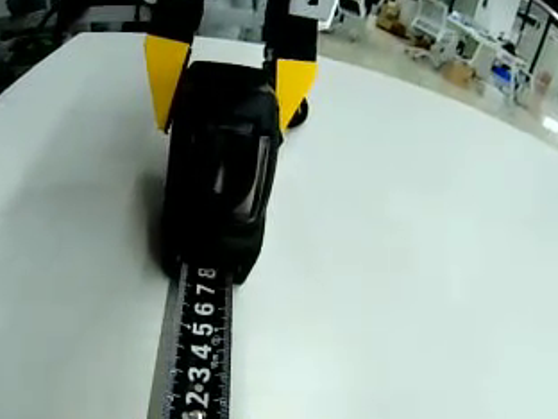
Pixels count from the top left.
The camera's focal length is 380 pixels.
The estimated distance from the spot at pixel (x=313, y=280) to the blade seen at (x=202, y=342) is 7.8 centimetres.
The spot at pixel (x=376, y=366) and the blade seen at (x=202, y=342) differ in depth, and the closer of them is the blade seen at (x=202, y=342).
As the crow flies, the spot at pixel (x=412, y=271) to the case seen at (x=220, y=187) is 13.7 centimetres.
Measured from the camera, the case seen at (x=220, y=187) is 15.0 centimetres away.
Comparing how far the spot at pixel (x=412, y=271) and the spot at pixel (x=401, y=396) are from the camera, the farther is the spot at pixel (x=412, y=271).
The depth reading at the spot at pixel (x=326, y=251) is 21.5 centimetres.
